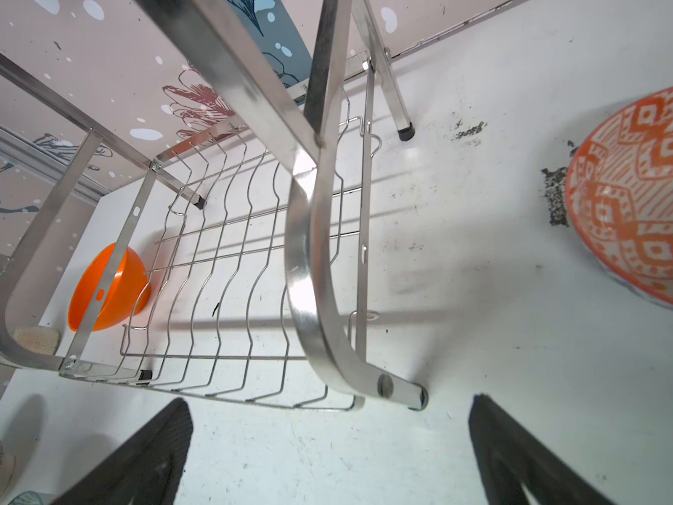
distance from the surface at [66, 234] to the red-orange bowl at pixel [662, 196] (mm) = 940
closer to viewer the surface at [634, 430] vs the surface at [66, 234] = surface at [634, 430]
deeper object, the surface at [192, 485] vs the red-orange bowl at pixel [662, 196] = surface at [192, 485]
